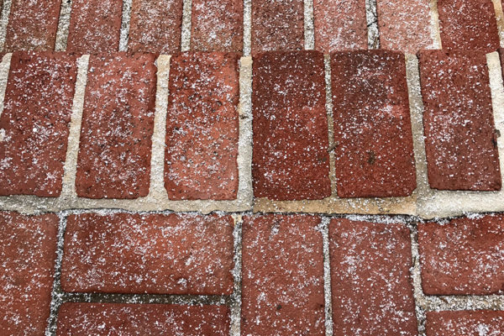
Q1. How long is the dark red brick at [147, 254] from one end to the other?
A1. 19.8 cm.

